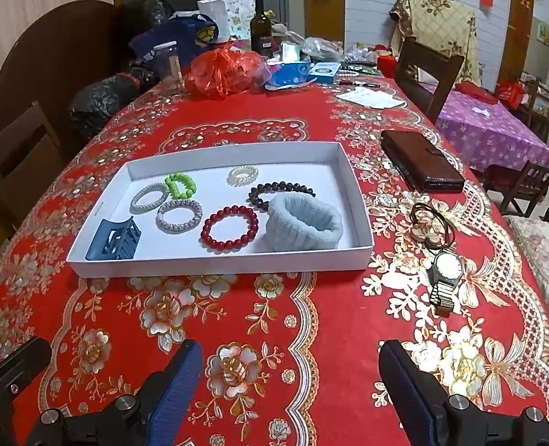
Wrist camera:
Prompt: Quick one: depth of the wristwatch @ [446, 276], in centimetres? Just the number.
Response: 24

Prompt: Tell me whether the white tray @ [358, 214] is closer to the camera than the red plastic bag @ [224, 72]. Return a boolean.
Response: True

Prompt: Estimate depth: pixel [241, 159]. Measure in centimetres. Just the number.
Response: 42

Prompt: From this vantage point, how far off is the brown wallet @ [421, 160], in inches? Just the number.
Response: 15

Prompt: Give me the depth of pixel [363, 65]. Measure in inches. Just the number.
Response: 37

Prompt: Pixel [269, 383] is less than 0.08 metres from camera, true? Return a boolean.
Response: False

